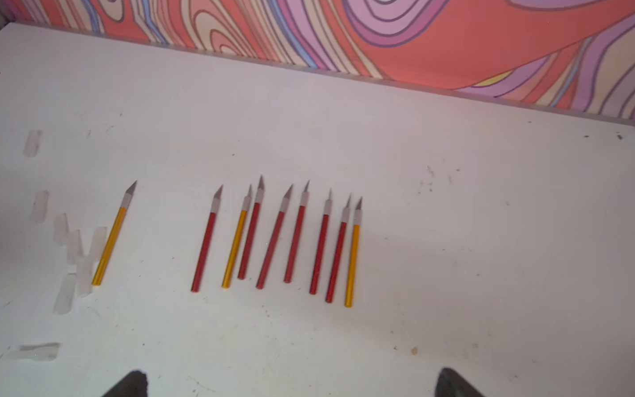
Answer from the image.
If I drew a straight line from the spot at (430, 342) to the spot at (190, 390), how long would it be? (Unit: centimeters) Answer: 24.8 cm
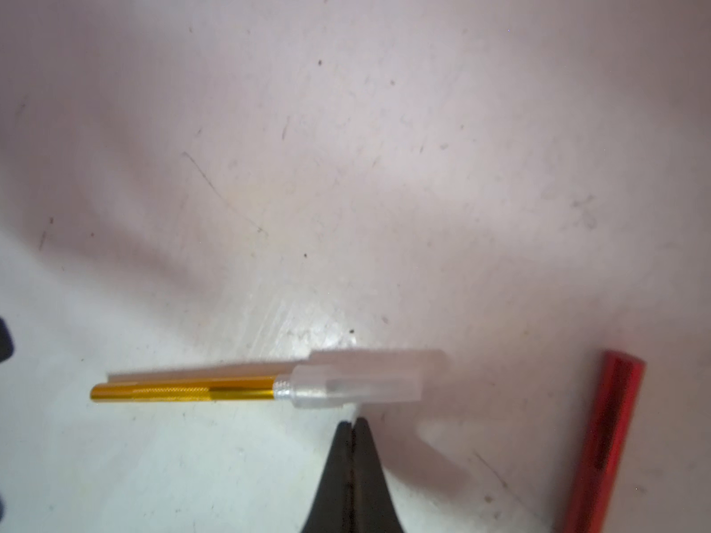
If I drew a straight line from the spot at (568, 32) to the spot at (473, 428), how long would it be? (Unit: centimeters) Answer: 10.4 cm
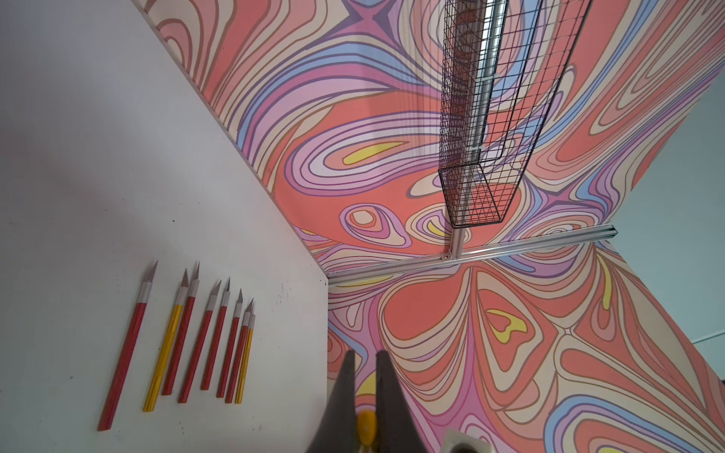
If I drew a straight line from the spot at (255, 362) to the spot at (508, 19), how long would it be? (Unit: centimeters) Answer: 63.3 cm
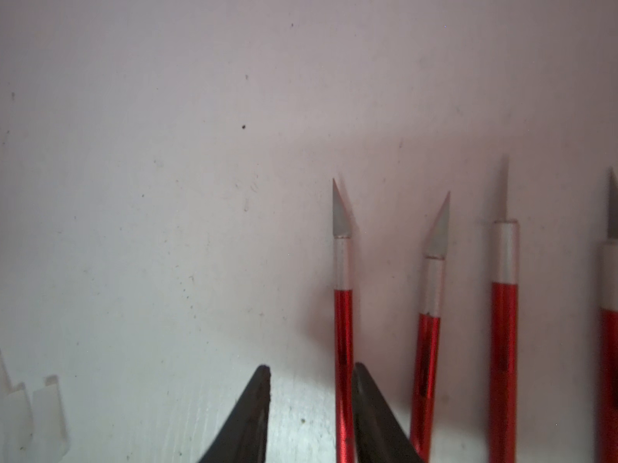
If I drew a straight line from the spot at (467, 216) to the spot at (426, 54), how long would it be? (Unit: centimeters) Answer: 6.7 cm
